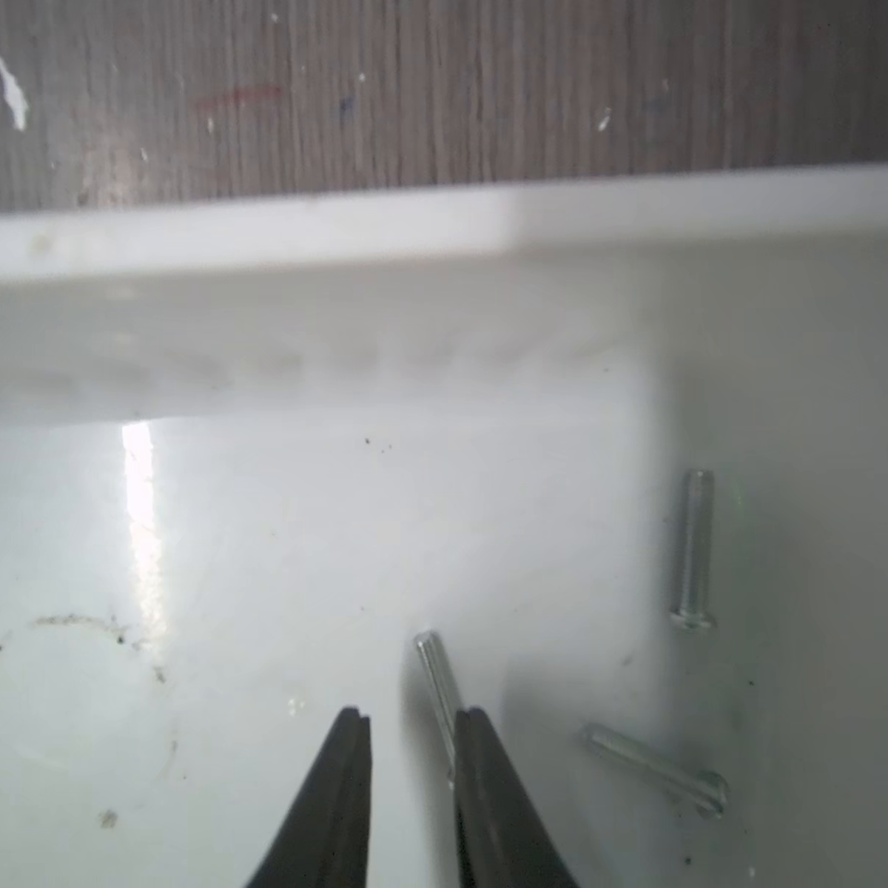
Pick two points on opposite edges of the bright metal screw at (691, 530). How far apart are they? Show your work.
Actual size ≈ 3.4 cm
Endpoints: (691, 470), (693, 630)
Size in pixels = √((693 − 691)² + (630 − 470)²) = 160 px
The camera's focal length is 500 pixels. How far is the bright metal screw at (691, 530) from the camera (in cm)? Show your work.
Distance = focal length × actual size ÷ size in pixels = 500 × 3.4 ÷ 160 = 10.6 cm
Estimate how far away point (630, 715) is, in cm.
11.7
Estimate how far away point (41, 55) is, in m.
0.102
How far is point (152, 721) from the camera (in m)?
0.112
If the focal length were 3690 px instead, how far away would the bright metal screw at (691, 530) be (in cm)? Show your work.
Distance = focal length × actual size ÷ size in pixels = 3690 × 3.4 ÷ 160 = 78.4 cm
